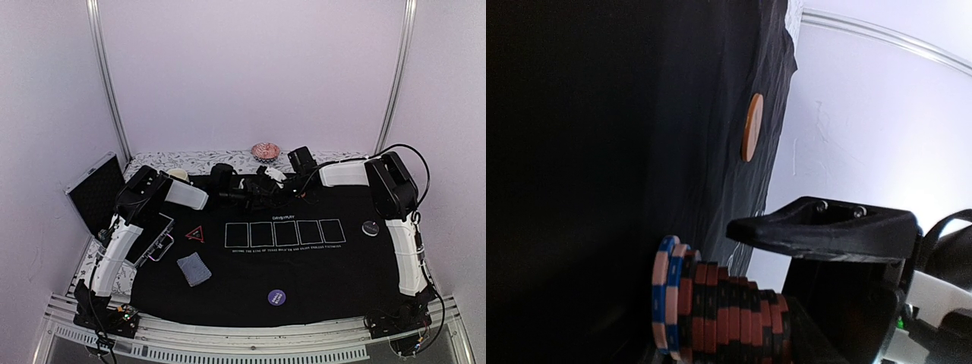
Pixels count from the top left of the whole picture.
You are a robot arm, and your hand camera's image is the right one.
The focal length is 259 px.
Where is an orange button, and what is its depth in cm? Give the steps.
Position in the image: (752, 126)
Endpoints: (746, 160), (759, 94)
Apparent size = sqrt((759 - 746)**2 + (160 - 94)**2) = 67 px
Actual size ~ 4.5 cm
Depth = focal length * actual size / apparent size = 259 * 4.5 / 67 = 17.4 cm
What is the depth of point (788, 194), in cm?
62.6
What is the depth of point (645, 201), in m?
0.06
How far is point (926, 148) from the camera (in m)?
0.51
